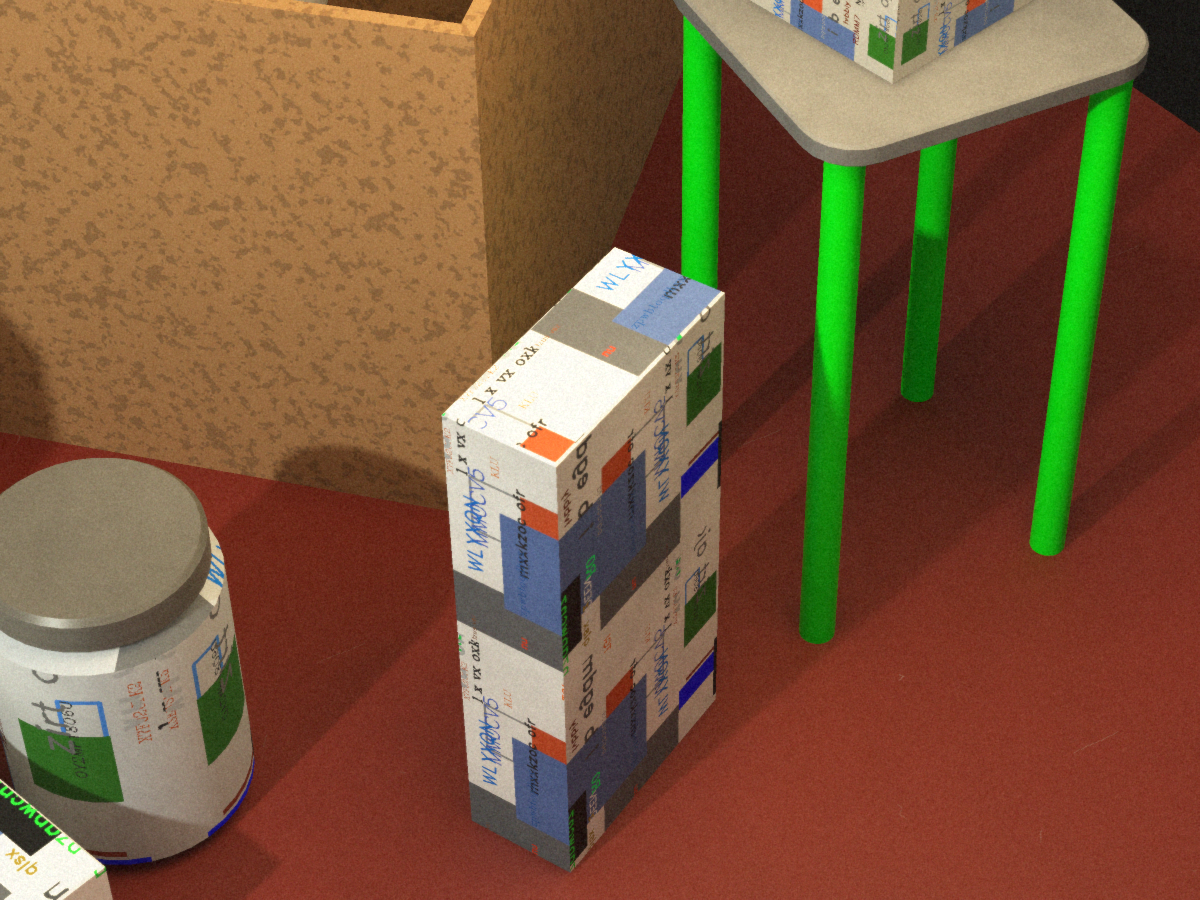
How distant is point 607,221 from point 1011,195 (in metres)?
0.18

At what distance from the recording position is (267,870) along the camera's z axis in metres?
0.91

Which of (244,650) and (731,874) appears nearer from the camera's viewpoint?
(731,874)

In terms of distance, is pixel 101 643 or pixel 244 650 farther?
pixel 244 650

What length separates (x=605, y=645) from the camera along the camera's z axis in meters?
0.86

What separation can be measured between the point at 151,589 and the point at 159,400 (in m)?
0.20

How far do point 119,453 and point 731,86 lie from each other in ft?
1.11

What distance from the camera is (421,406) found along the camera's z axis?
1.00 meters

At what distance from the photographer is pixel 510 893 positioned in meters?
0.90

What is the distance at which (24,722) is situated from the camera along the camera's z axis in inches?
34.05

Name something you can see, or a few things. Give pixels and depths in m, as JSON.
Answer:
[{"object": "box", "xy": [587, 551], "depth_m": 0.817}]

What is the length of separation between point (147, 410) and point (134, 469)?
6.39 inches

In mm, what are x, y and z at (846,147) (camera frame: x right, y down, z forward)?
(74, -91, 822)

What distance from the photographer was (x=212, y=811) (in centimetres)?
90.7

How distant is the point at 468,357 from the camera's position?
973 mm

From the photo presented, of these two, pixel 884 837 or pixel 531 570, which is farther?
pixel 884 837

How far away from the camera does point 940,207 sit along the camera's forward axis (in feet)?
3.29

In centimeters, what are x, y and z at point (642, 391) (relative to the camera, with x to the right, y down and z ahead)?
(1.3, -1.7, 80.7)
